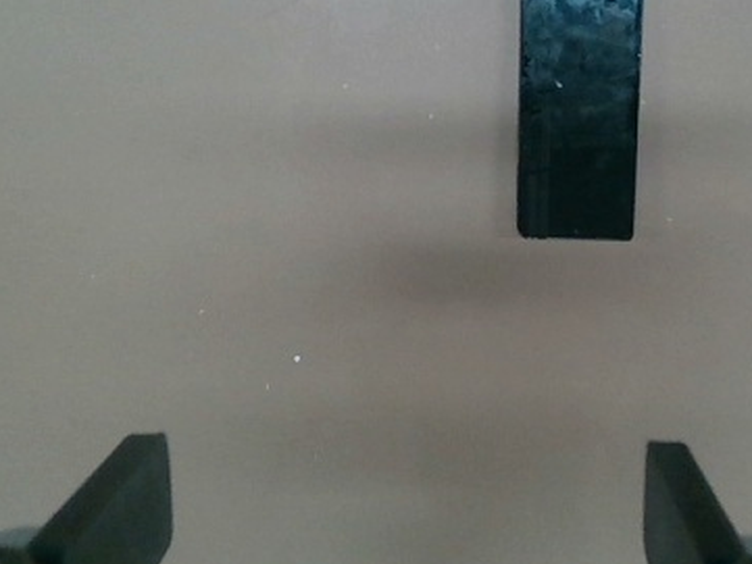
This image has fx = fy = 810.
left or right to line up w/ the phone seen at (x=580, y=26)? The answer is right.
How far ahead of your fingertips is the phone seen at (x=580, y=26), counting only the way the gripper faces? 0.325 meters more.
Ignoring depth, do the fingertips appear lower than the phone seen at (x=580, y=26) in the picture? Yes.
